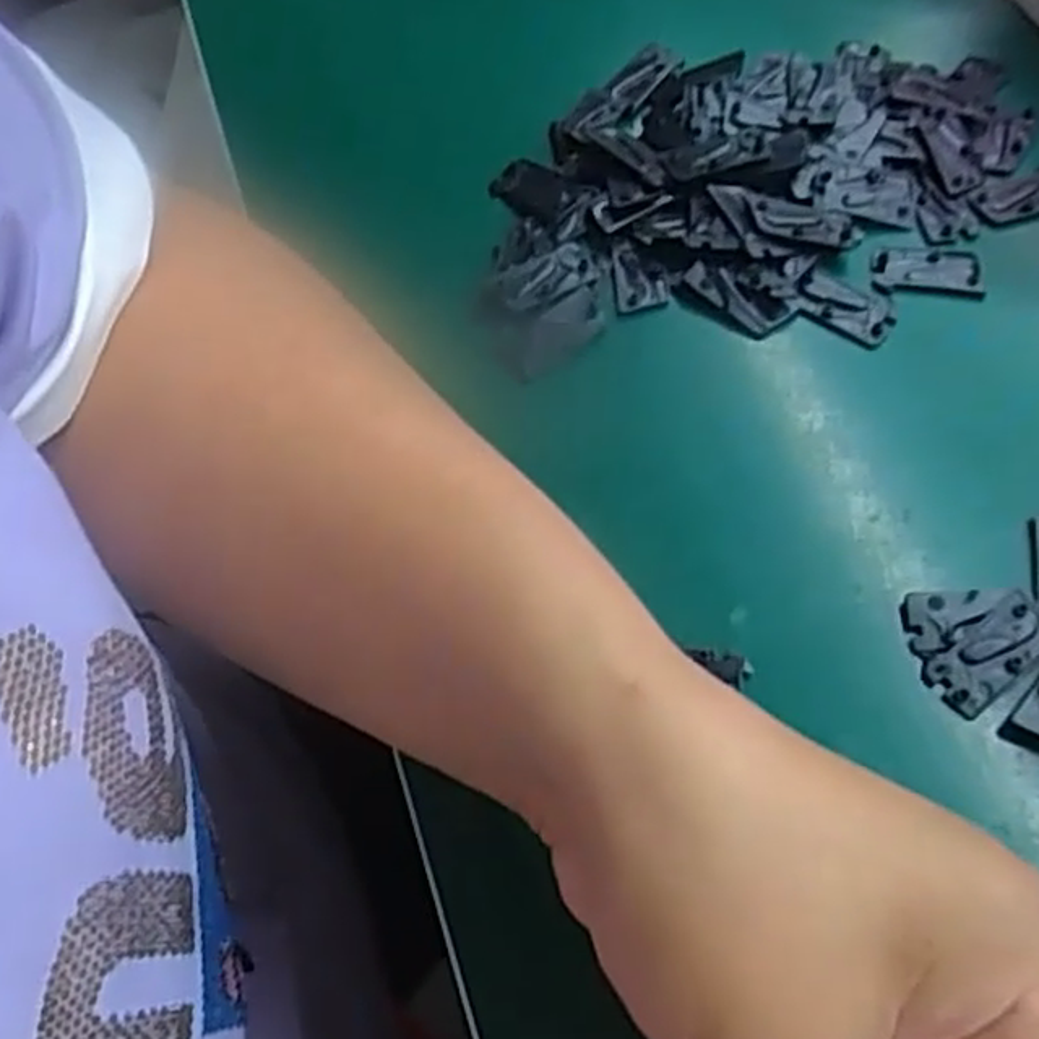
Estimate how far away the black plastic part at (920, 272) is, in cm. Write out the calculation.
Endpoints: (870, 267), (981, 274)
Actual size ≈ 3.6 cm
Size in pixels = √((981 − 870)² + (274 − 267)²) = 111 px
Focal length ≈ 1070 px
Depth = focal length × actual size / size in pixels = 1070 × 3.6 / 111 = 34.7 cm
